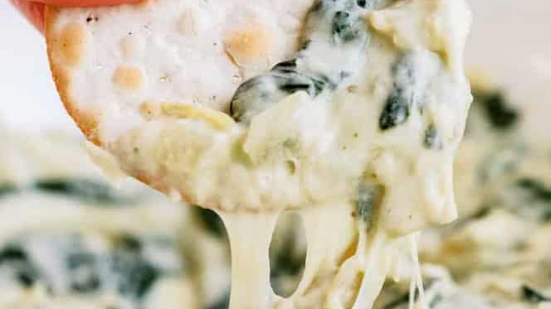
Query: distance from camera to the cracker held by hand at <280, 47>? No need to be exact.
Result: about 387 mm
